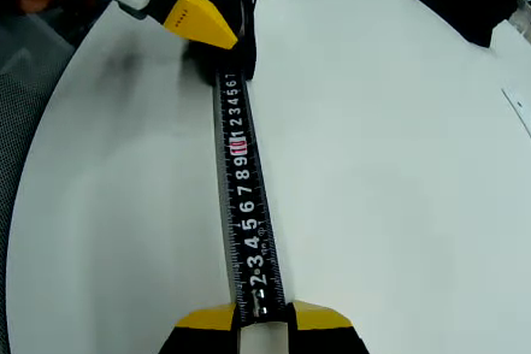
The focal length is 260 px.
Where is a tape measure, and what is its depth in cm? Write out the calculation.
Pixel: (248, 231)
Edges: (221, 199), (263, 191)
Size in pixels = √((263 − 221)² + (199 − 191)²) = 43 px
Real size ≈ 2.4 cm
Depth = focal length × real size / size in pixels = 260 × 2.4 / 43 = 14.5 cm
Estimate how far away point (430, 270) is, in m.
0.13
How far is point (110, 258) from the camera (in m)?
0.14
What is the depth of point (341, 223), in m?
0.14
